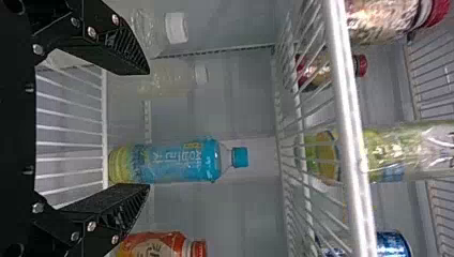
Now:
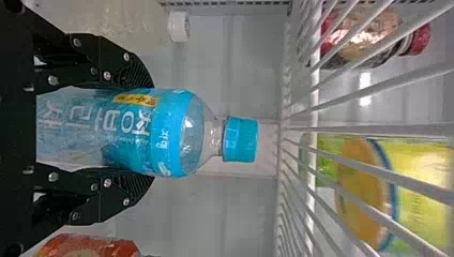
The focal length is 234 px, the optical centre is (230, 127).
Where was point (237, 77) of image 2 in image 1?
[239, 103]
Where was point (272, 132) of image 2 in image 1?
[272, 142]
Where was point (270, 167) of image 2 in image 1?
[274, 169]
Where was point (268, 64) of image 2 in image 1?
[261, 91]
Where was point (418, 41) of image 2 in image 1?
[360, 67]
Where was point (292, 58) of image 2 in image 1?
[280, 86]
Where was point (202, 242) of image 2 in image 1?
[228, 238]
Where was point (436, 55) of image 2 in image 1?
[383, 71]
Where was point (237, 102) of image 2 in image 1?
[241, 122]
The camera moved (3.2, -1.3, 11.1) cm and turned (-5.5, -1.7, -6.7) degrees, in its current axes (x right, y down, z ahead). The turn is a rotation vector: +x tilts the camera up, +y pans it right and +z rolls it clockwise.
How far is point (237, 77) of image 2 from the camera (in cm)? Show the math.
Match in image 1: (239, 103)
Lens distortion: small
With the camera's turn undone = (239, 103) rotated by (5.5, 1.7, 6.7) degrees = (250, 82)
Disparity in x = 250 - 237 = 13 px
Pixels from centre = 250 - 230 = 20 px
Depth = (focal length * move right - pixels from centre * move ahead) / disparity = (234 * 3.2 - 20 * 11.1) / 13 = (748.8 - 222) / 13 = 526.8 / 13 = 40.5 cm
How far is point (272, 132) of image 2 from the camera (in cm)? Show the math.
Match in image 1: (272, 142)
Lens distortion: small
With the camera's turn undone = (272, 142) rotated by (5.5, 1.7, 6.7) degrees = (278, 125)
Disparity in y = 125 - 132 = -7 px, too small to triangulate
Estimated depth ~ 38.0 cm
